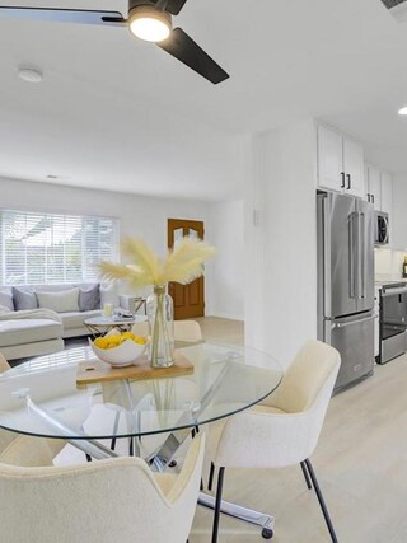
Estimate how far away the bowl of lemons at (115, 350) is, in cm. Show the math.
Edges: (90, 343), (146, 349)
True size ≈ 24.2 cm
Size in the image = √((146 - 90)² + (349 - 343)²) = 56 px
Focal length ≈ 390 px
Depth = focal length · true size / size in the image = 390 · 24.2 / 56 = 168.5 cm
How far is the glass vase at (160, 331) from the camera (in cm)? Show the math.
Edges: (159, 286), (162, 368)
True size ≈ 36.5 cm
Size in the image = √((162 - 159)² + (368 - 286)²) = 82 px
Depth = focal length · true size / size in the image = 390 · 36.5 / 82 = 173.6 cm
